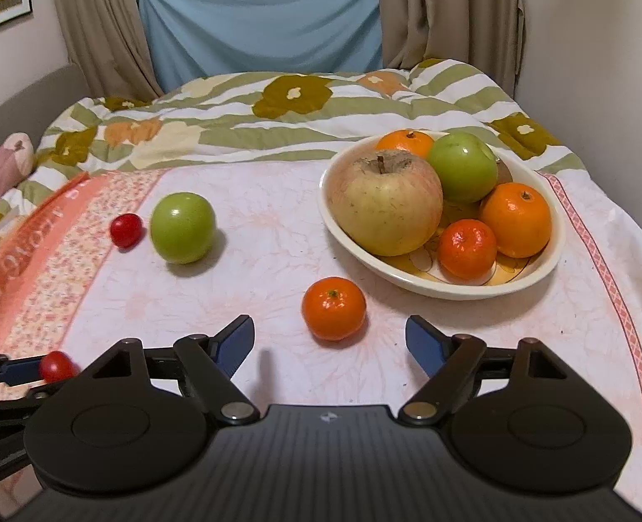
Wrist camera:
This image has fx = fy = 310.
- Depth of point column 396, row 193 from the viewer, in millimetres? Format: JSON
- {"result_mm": 169}
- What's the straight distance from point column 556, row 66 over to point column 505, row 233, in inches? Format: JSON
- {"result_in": 45.8}
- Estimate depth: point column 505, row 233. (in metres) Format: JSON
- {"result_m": 0.184}
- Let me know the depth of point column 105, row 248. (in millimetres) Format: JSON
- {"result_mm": 259}
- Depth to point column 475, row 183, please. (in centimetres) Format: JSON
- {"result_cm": 18.7}
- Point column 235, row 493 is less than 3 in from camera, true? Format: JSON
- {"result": true}
